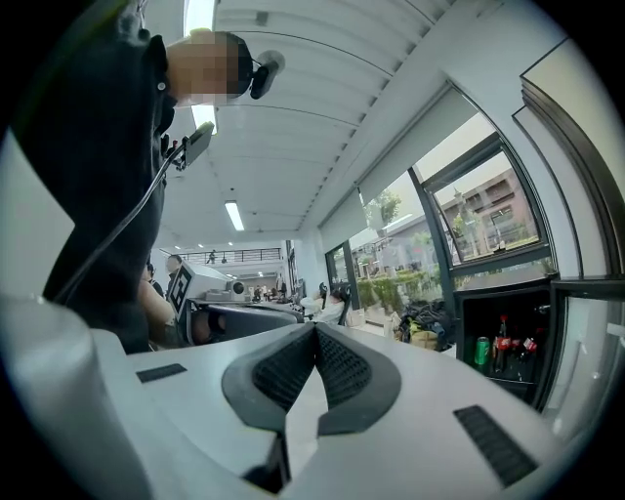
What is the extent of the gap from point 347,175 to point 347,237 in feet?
3.24

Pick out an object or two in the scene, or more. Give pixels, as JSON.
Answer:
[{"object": "green can", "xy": [479, 351]}]

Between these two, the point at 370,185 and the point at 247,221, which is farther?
the point at 247,221

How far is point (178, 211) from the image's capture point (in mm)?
2249

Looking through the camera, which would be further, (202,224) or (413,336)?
(202,224)

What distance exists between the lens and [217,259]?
400.5 cm

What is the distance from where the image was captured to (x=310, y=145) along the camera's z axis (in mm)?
1618

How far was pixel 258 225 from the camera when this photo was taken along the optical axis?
11.384ft

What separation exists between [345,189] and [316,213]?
878 millimetres

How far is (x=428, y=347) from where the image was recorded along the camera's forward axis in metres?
0.93

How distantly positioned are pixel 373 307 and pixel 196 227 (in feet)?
13.17

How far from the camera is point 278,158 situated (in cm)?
175.5

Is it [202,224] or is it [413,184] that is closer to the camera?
[413,184]

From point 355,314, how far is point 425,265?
4.310ft

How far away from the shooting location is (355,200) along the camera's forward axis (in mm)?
2141

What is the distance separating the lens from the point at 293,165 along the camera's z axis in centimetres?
191.9

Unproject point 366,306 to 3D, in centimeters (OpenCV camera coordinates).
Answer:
(83.6, 86.9, 220.7)

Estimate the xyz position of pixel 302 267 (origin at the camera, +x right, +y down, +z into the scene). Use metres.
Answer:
(-0.323, 0.415, 3.942)
